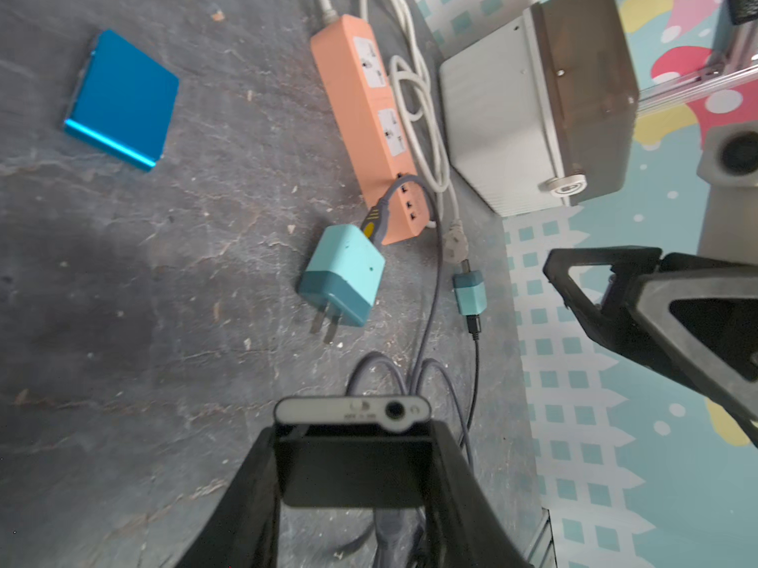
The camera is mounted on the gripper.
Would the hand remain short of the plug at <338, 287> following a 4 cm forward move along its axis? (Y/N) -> Y
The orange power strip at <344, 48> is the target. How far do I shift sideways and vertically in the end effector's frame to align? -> left: 0.1 cm; up: 10.5 cm
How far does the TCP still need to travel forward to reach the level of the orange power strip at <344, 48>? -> roughly 20.6 cm
